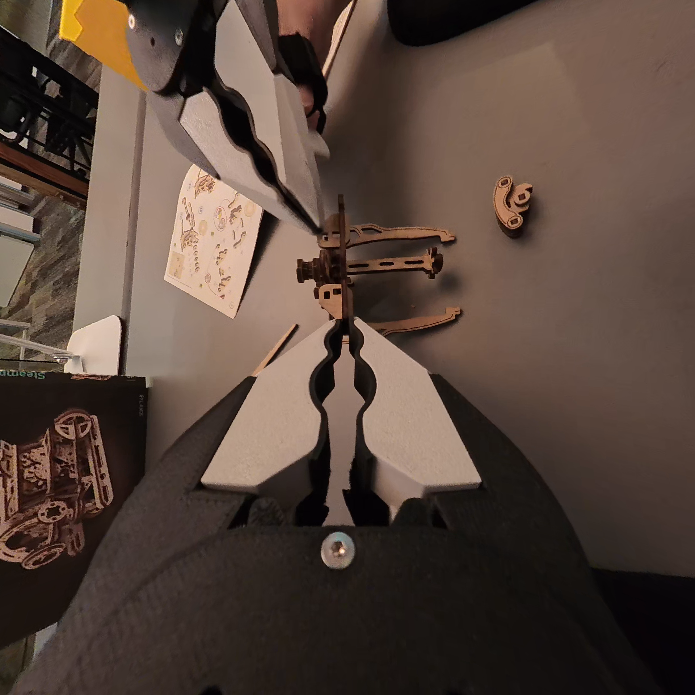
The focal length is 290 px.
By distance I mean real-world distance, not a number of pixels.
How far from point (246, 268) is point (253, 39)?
15.8 centimetres

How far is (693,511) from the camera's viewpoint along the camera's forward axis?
116 mm

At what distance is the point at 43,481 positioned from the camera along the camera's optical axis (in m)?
0.241

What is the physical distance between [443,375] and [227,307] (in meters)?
0.208

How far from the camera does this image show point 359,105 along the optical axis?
23.0 cm

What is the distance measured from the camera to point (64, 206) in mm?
2735

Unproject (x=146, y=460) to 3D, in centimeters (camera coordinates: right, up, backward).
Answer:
(-21.4, -12.0, -31.0)

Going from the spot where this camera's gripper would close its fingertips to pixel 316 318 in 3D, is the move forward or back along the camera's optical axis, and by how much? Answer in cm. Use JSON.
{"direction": "forward", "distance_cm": 7.2}

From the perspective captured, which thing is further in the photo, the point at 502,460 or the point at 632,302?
the point at 632,302

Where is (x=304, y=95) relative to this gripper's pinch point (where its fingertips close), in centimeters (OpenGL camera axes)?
(-2.3, 12.3, -0.6)

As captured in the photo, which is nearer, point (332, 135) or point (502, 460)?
point (502, 460)

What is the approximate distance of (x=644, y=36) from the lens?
0.145m

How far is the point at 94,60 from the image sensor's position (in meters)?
2.780

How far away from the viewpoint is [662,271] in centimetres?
13.0

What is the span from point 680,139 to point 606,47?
6.6 cm

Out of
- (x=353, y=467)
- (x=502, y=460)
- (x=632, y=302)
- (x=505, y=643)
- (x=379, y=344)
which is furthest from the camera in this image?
(x=353, y=467)

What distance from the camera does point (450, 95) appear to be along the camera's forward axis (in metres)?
0.193

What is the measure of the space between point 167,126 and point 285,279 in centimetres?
11.7

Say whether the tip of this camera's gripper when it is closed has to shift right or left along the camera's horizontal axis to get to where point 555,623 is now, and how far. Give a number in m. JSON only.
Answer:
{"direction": "right", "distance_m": 0.031}

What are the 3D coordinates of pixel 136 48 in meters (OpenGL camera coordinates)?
(-0.116, 0.165, -0.161)

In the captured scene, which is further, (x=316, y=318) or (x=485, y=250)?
(x=316, y=318)

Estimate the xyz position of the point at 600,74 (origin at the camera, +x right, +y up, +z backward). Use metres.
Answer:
(0.132, 0.142, -0.152)

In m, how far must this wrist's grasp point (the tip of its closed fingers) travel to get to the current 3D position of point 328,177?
0.151

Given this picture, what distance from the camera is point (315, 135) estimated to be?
0.565 feet

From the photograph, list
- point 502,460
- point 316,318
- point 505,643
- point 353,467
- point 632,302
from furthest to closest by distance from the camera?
1. point 316,318
2. point 353,467
3. point 632,302
4. point 502,460
5. point 505,643

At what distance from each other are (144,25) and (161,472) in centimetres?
22.7

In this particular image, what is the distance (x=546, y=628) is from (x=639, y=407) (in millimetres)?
133
